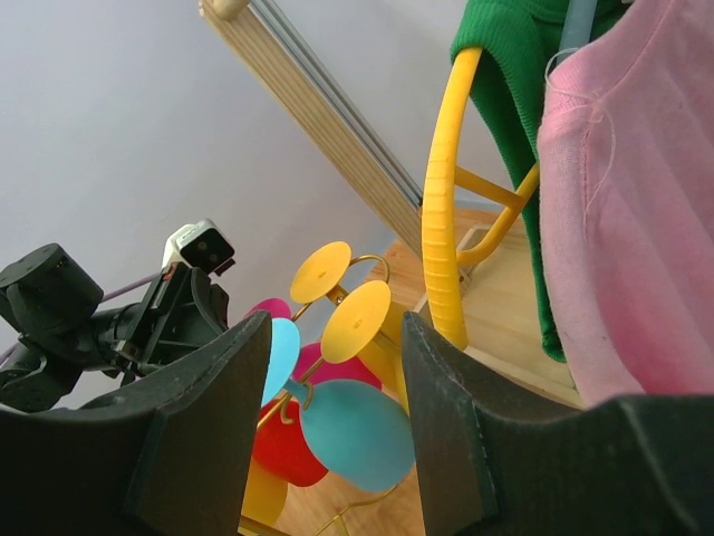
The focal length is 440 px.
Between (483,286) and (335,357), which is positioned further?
(483,286)

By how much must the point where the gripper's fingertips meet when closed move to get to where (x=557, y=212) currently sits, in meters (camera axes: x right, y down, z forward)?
(0.077, -0.038, 0.001)

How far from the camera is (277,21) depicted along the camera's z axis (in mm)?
846

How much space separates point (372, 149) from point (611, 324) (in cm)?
88.4

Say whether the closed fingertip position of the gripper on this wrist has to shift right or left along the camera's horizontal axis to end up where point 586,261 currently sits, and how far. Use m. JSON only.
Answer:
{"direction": "right", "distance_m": 0.088}

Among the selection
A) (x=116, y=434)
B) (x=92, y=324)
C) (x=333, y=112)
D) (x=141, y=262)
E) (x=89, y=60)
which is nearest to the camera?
(x=116, y=434)

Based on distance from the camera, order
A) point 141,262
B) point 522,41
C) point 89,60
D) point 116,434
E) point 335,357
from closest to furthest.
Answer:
point 116,434 → point 522,41 → point 335,357 → point 89,60 → point 141,262

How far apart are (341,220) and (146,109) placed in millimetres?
459

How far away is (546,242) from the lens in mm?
157

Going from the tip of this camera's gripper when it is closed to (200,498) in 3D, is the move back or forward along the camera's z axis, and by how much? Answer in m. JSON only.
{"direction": "back", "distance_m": 0.067}

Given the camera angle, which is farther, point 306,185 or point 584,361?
point 306,185

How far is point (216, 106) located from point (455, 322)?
0.807 meters

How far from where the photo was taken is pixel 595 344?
0.160 metres

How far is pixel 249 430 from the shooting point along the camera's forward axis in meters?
0.120

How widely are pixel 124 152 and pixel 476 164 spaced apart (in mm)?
652

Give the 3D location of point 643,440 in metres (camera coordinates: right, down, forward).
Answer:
(0.021, 0.013, 0.032)

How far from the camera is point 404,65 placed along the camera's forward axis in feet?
2.411

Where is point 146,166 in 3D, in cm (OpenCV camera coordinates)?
(-38.2, -18.1, 79.7)

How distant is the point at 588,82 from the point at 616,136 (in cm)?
2.1

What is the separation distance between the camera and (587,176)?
0.481 ft

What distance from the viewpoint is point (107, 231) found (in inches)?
30.97

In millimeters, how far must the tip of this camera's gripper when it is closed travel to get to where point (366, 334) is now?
178

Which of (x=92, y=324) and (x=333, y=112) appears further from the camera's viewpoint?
(x=333, y=112)

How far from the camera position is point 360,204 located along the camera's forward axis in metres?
1.042

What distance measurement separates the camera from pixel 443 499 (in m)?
0.083

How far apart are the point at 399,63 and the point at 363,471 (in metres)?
0.647

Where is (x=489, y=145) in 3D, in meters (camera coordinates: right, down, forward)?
(0.239, -0.210, 0.762)
